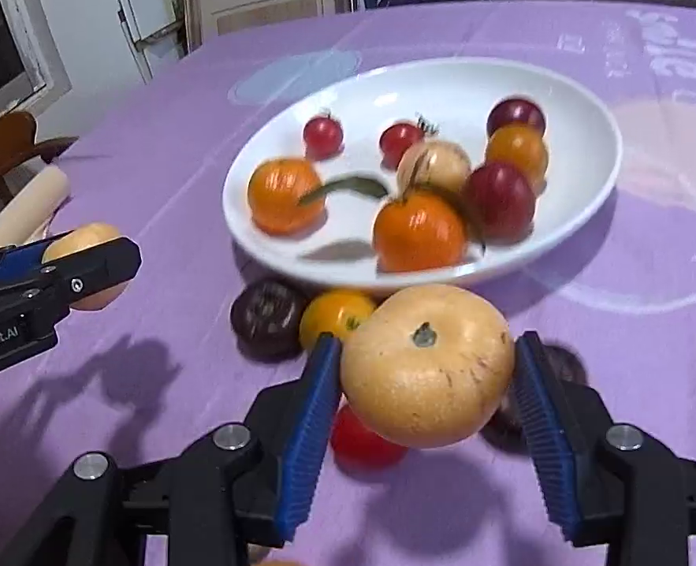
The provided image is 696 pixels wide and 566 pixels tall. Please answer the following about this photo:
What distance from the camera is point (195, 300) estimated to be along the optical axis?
29.4 centimetres

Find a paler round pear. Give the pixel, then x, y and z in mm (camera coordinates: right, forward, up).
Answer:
[426, 370], at (18, 109, -20)

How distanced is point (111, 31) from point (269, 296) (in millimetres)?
1514

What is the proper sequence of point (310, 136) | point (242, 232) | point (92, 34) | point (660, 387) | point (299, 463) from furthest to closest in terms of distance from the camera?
point (92, 34)
point (310, 136)
point (242, 232)
point (660, 387)
point (299, 463)

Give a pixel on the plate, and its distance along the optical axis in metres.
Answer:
(584, 102), 0.286 metres

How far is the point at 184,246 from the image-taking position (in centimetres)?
33.9

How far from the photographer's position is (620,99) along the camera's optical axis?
342 millimetres

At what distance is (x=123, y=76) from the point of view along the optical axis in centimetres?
138.7

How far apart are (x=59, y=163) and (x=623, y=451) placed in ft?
2.201

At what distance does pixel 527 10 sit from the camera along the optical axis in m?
0.556

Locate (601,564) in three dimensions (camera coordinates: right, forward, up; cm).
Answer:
(8.6, 13.7, -10.7)

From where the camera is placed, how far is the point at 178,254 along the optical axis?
0.333 meters

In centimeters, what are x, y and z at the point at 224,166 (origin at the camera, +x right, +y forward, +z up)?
(-11.1, 40.8, 9.9)

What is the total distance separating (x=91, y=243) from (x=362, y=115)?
252mm

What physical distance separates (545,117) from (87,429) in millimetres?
342

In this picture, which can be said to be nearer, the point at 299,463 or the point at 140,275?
the point at 299,463

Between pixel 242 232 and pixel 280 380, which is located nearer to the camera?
pixel 280 380

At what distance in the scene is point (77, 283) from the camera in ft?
0.567

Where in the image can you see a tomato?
(363,441)

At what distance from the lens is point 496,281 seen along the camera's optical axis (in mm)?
246

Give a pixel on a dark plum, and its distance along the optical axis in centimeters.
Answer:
[269, 318], 23.9 centimeters
